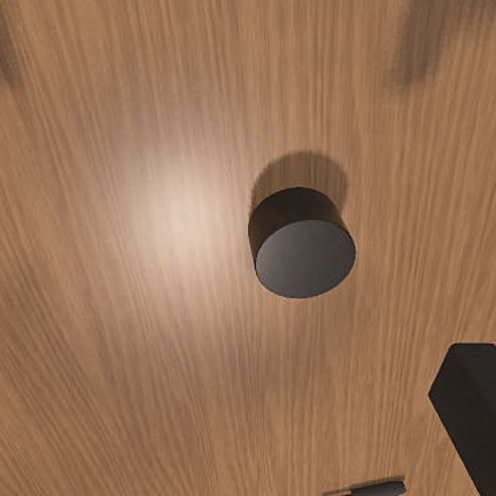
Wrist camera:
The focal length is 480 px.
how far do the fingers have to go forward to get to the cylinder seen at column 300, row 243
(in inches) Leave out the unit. 2.2
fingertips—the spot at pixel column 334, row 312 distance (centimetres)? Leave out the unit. 11.1
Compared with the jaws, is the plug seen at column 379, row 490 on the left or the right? right
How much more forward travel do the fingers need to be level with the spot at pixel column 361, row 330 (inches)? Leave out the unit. 3.0
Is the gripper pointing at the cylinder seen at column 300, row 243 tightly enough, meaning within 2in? Yes
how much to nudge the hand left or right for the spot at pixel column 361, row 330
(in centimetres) right: 7.4
